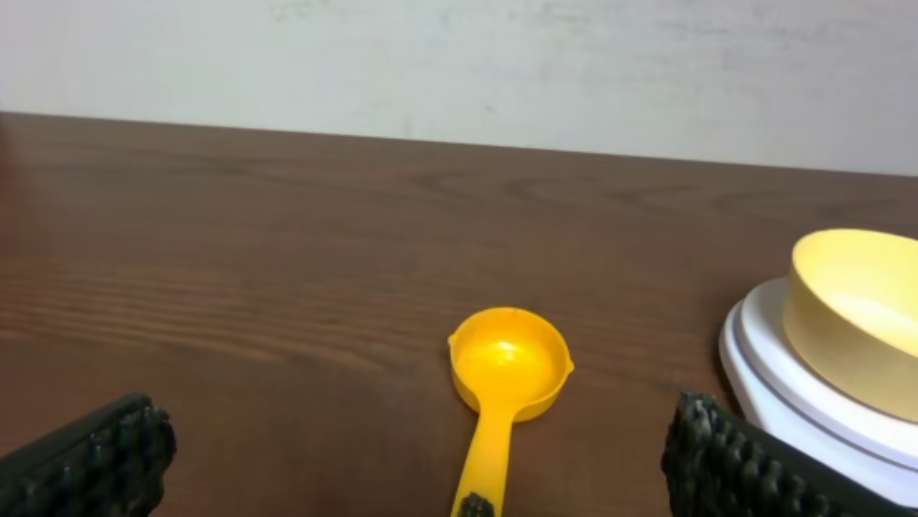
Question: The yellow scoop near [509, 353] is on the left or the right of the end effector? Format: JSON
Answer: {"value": "right"}

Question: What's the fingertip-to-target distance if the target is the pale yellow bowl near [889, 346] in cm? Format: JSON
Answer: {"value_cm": 25.3}

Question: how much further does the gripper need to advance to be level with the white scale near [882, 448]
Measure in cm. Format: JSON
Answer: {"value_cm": 11.1}

